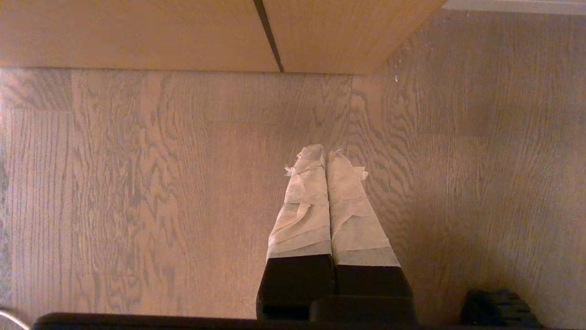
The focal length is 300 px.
Of the surface at 159,42 and the surface at 123,90, the shallower in depth is the surface at 159,42.
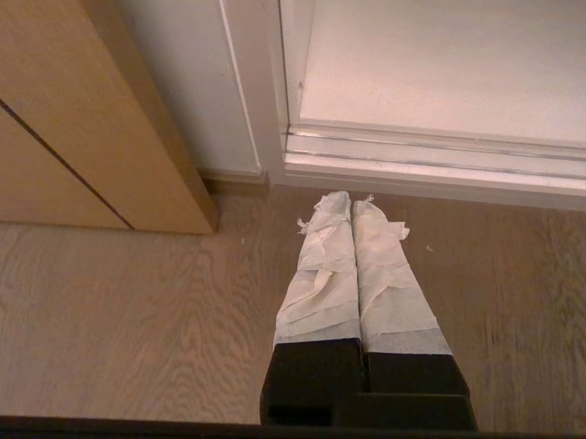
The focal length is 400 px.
Of the surface at 122,197 and the surface at 354,21, the shallower in depth is the surface at 122,197.
